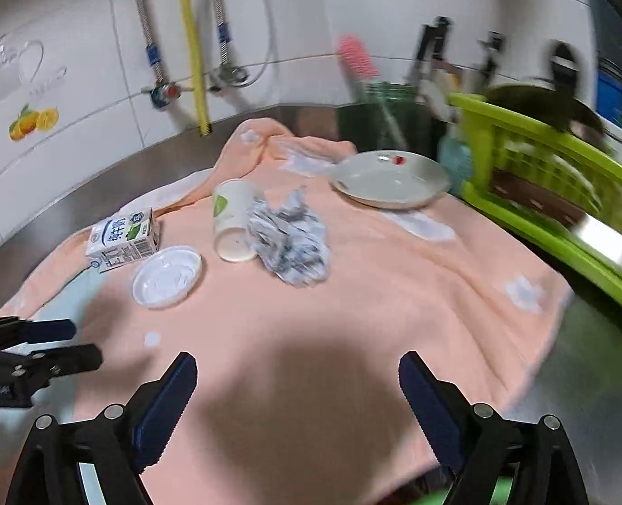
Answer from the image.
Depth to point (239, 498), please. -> ~12.1 cm
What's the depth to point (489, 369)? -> ~17.2 cm
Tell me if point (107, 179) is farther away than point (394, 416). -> yes
